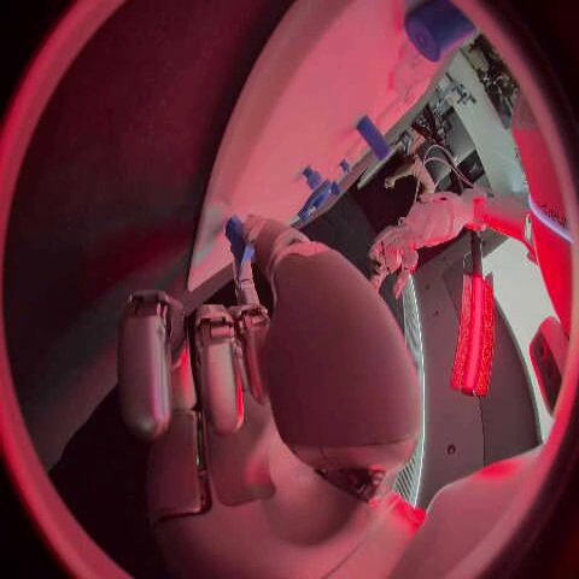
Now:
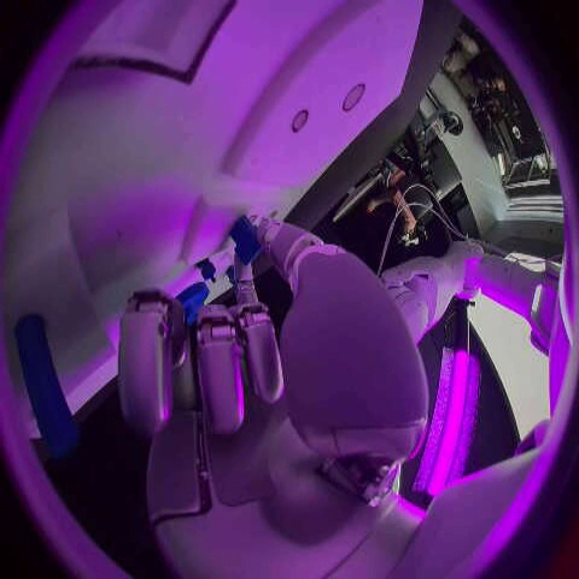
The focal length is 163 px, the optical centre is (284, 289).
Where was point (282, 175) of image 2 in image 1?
[382, 128]
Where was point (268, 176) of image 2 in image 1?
[381, 127]
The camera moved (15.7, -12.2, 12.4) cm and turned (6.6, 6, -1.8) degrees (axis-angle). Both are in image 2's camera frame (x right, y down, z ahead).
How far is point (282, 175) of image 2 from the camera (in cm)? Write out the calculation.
Match in image 1: (382, 128)
Lens distortion: too large to triangulate
Depth: about 11.8 cm
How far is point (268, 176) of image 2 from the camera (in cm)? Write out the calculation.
Match in image 1: (381, 127)
Lens distortion: too large to triangulate
Depth: about 10.5 cm
